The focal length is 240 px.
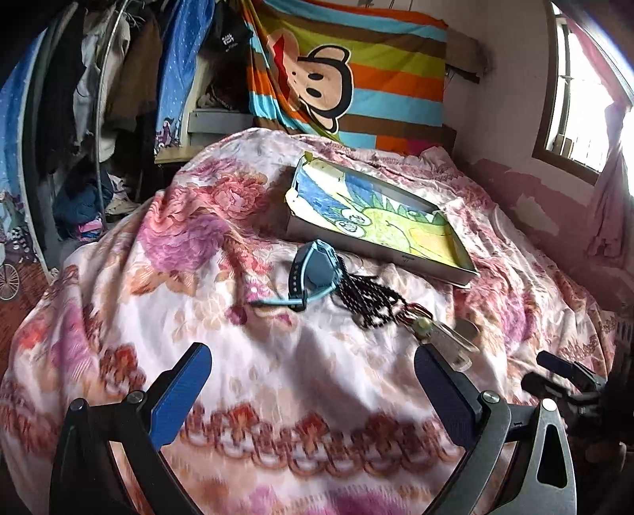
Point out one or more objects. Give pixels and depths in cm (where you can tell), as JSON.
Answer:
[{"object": "black bead necklace", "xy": [369, 297]}, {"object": "striped monkey blanket", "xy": [345, 75], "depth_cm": 121.7}, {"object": "floral bedspread", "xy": [277, 376], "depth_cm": 18.1}, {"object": "window", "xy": [583, 99]}, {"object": "blue watch", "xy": [315, 269], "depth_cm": 26.7}]

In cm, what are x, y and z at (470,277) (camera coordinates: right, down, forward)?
(28.1, 0.1, 37.0)

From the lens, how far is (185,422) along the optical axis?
0.422 feet

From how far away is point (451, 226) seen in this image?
478 mm

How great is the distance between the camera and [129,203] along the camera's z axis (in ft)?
2.868

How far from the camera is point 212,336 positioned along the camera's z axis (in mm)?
184

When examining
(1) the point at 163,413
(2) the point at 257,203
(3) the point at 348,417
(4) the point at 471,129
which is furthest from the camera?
(4) the point at 471,129

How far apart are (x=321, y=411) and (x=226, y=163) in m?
0.487

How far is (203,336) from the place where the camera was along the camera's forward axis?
180 mm

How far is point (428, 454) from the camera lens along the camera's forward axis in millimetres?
113

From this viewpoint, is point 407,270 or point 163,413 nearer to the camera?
point 163,413

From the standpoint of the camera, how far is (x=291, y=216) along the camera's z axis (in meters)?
0.311

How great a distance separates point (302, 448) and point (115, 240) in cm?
31.8

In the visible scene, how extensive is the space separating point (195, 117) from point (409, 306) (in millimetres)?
1465

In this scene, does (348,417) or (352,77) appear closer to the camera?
(348,417)

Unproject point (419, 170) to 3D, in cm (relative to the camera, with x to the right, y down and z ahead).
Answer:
(68.1, -67.3, 135.1)

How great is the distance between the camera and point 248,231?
0.336 m

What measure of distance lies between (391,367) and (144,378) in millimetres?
206
